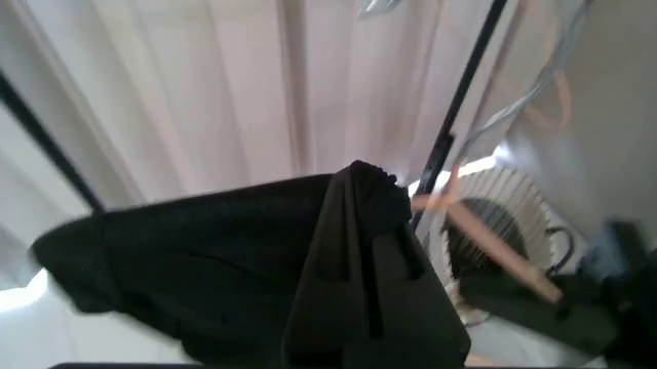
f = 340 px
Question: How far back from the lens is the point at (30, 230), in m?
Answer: It's 0.965 meters away.

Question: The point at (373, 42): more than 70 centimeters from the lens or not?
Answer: yes

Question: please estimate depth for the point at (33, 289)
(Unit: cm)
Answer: Its depth is about 111.6 centimeters.

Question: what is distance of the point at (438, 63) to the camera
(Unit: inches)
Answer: It's 42.3 inches away.

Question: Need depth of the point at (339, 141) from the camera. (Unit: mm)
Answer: Depth: 1181 millimeters.

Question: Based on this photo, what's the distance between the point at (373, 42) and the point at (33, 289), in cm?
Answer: Estimated: 136.2 centimeters.

